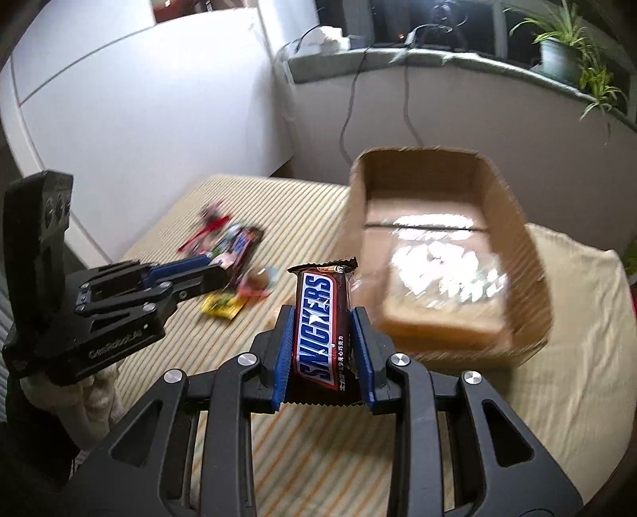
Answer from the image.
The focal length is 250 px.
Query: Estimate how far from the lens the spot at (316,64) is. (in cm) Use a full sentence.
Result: The distance from the camera to the spot at (316,64) is 49.4 centimeters.
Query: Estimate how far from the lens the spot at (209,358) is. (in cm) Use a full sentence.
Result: The distance from the camera to the spot at (209,358) is 20.7 centimeters.
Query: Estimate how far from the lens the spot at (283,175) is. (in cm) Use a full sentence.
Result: The distance from the camera to the spot at (283,175) is 78.8 centimeters.
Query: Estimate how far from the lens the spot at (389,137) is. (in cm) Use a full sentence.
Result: The distance from the camera to the spot at (389,137) is 55.0 centimeters.
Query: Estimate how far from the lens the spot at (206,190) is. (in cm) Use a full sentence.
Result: The distance from the camera to the spot at (206,190) is 44.6 centimeters.
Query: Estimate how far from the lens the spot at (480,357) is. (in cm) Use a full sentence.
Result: The distance from the camera to the spot at (480,357) is 11.3 centimeters.
